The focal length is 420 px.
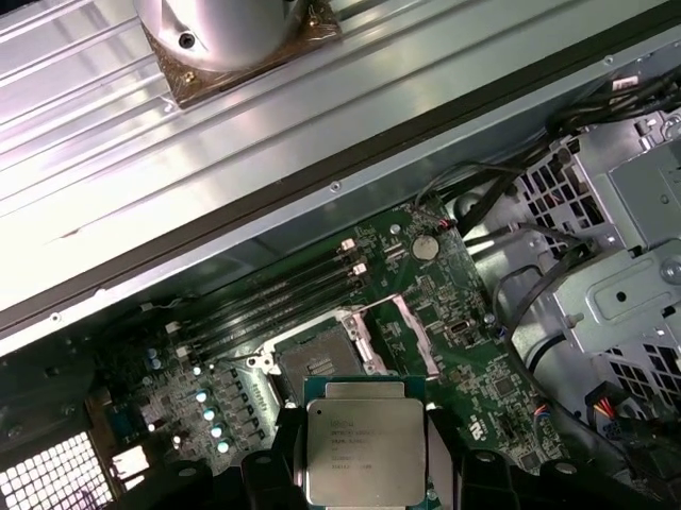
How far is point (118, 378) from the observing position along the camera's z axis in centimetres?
32.9

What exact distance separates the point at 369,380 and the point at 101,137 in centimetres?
35.2

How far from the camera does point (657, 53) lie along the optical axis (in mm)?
222

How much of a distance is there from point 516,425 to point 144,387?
0.954 ft

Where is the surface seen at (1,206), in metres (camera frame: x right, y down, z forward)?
(-0.302, -0.048, 0.371)

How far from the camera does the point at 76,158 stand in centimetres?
37.4

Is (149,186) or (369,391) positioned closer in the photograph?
(369,391)

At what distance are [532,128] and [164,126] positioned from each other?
1.001 feet

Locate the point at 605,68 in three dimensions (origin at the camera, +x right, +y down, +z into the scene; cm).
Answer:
(12.2, -8.9, 19.1)

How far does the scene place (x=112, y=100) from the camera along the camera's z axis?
379 mm

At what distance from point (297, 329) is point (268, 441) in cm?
8.8

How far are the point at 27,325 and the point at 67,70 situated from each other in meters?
0.305

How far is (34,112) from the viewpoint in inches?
14.91

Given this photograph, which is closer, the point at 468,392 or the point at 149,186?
the point at 468,392

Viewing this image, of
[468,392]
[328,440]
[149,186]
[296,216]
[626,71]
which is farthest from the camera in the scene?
[149,186]

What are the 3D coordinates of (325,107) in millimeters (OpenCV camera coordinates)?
(-14, -135, 370)

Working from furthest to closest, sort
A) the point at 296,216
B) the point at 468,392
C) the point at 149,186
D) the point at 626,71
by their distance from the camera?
the point at 149,186, the point at 468,392, the point at 626,71, the point at 296,216

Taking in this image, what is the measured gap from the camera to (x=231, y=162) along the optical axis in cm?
36.8

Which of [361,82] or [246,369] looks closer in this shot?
[246,369]

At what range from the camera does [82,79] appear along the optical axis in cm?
38.1

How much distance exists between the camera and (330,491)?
146 mm

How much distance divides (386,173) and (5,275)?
1.202 ft

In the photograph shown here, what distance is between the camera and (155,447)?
31.4cm
